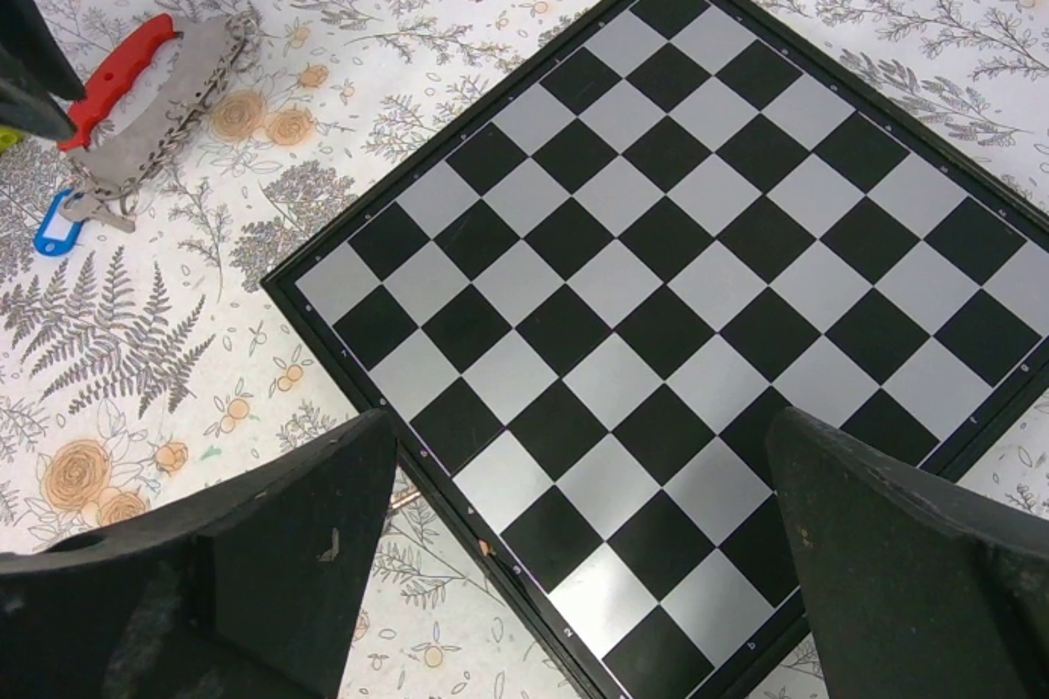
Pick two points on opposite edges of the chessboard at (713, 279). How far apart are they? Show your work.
Physical span ≈ 31.1 cm
Endpoints: (459, 534), (890, 103)
Span in pixels = √((890 − 459)² + (534 − 103)²) = 610 px
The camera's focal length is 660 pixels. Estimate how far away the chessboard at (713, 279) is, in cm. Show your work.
Depth = focal length × physical span / span in pixels = 660 × 31.1 / 610 = 33.6 cm
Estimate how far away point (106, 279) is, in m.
0.398
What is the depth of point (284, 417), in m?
0.357
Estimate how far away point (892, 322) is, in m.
0.311
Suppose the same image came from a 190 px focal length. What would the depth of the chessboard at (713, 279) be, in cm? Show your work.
Depth = focal length × physical span / span in pixels = 190 × 31.1 / 610 = 9.7 cm
